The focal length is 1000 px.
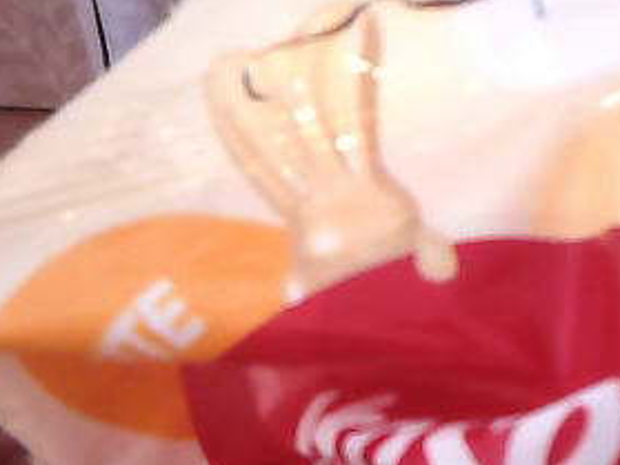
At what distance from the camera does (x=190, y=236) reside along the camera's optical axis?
4.10 inches

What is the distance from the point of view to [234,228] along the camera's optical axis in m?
0.102

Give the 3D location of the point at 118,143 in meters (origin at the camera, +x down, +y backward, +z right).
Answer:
(-0.009, -0.112, -0.020)

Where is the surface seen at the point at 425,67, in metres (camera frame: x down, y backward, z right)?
(-0.016, -0.099, 0.011)

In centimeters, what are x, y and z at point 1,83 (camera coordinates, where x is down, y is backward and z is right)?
(-6.3, -47.8, -13.4)

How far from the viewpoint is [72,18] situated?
0.447 m

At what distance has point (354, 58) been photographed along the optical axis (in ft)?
0.331

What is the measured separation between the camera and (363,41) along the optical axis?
102 mm

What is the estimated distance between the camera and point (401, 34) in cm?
10.1

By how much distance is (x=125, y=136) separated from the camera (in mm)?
112

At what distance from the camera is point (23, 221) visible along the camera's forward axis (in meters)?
0.114

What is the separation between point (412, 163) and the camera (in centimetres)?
9.6
